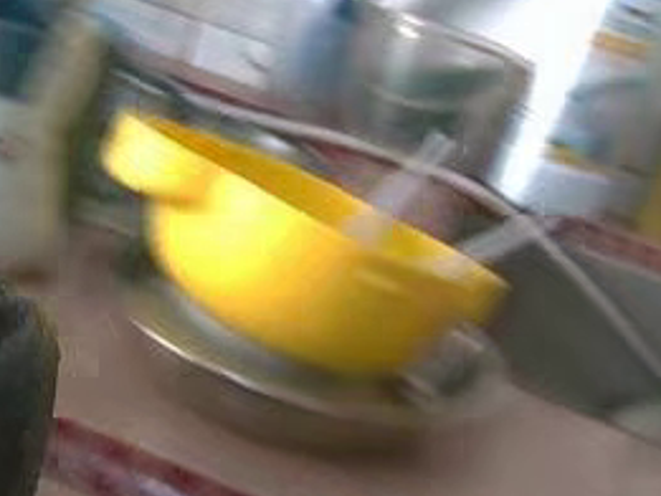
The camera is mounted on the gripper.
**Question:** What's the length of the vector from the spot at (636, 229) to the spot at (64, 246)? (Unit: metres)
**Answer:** 0.50 m

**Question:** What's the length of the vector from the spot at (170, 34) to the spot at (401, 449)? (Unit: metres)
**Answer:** 0.58 m

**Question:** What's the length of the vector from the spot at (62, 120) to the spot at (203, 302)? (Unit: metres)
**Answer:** 0.08 m

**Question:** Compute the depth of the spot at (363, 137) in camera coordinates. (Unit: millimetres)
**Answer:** 720 mm

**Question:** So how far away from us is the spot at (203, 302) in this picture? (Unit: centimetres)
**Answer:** 33 cm

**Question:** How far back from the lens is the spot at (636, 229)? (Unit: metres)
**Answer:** 0.78 m

